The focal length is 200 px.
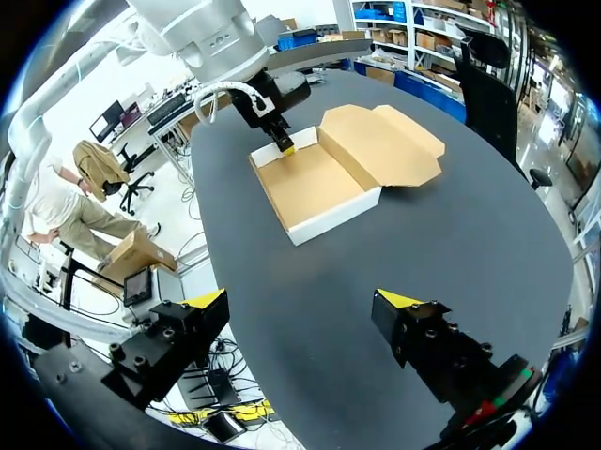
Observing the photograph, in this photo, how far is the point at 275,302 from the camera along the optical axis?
238 mm

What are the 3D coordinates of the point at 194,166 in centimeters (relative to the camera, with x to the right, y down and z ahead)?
(-28.2, -15.5, 44.6)

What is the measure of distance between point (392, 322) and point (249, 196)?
0.311m

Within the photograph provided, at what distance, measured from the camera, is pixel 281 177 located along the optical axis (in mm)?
350

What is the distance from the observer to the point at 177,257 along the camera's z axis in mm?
1242

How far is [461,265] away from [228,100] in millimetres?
1604

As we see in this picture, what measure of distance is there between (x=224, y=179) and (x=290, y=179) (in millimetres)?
148

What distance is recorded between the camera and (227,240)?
0.991 feet

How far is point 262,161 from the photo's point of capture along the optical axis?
0.372m

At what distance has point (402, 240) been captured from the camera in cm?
24.7

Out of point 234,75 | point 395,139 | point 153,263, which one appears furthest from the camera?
point 153,263

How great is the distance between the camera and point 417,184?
242 mm

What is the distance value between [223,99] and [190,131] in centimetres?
36.2

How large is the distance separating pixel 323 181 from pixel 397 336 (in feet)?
0.919

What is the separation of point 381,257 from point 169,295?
108.3 cm

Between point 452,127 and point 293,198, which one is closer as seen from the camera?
point 293,198

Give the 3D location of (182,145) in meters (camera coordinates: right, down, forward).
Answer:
(-1.523, -1.011, 2.024)

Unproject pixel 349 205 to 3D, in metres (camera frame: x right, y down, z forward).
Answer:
(0.063, -0.026, 0.259)

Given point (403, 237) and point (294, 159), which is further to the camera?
point (294, 159)

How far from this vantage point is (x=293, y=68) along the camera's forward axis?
1.532 metres

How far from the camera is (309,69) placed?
2139mm

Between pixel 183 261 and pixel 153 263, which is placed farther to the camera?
pixel 183 261

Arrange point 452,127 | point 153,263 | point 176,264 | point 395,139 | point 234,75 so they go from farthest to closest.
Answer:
point 176,264, point 153,263, point 452,127, point 395,139, point 234,75
